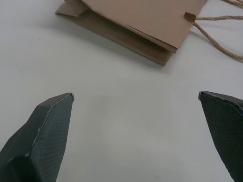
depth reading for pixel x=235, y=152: 0.074 meters.
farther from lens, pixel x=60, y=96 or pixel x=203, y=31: Pixel x=203, y=31.
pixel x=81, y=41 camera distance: 0.189 meters.
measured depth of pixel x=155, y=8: 0.183 meters.
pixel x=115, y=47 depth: 0.188 meters.
